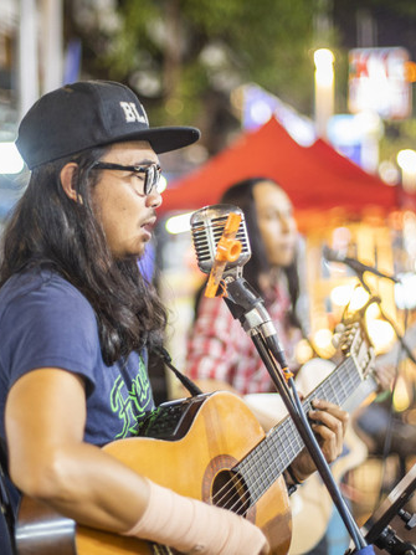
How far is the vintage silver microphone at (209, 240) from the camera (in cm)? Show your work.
Edges: (215, 204), (226, 272)
Actual size across the line of sight ≈ 18.8 cm
Apparent size = sqrt((226 - 215)^2 + (272 - 204)^2) = 69 px
Focal length ≈ 790 px
Depth = focal length * actual size / apparent size = 790 * 18.8 / 69 = 215.2 cm
